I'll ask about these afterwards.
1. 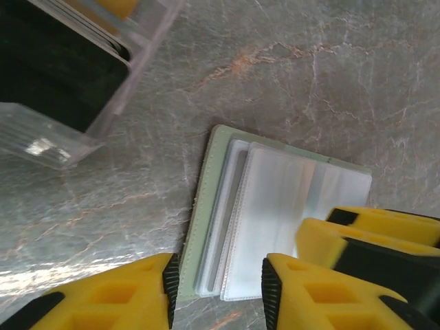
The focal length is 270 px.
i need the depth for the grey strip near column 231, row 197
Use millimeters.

about 161mm

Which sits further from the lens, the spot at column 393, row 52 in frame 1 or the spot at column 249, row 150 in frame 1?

the spot at column 393, row 52 in frame 1

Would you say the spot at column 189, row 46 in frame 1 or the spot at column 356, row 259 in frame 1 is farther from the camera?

the spot at column 189, row 46 in frame 1

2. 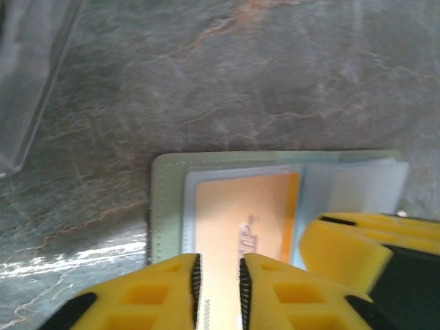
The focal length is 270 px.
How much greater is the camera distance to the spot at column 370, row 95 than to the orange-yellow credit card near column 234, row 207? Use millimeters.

about 34mm

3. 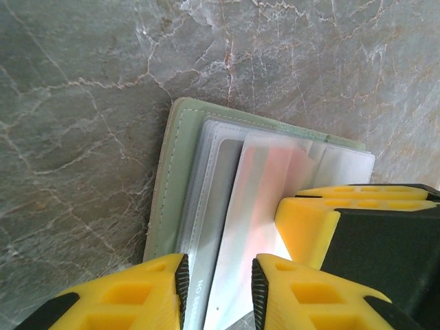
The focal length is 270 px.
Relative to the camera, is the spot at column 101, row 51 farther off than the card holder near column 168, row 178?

no

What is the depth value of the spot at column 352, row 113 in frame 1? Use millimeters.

about 217mm

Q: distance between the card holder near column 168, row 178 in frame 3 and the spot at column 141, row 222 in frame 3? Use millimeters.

about 19mm

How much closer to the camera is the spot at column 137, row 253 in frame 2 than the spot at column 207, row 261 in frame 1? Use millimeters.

45mm

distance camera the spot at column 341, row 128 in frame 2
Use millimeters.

about 147mm

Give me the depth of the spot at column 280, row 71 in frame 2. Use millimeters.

about 120mm

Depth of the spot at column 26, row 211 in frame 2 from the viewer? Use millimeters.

about 89mm

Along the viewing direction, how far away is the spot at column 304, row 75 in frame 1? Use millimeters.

about 182mm

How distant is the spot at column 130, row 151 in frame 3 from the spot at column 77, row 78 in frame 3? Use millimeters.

about 26mm

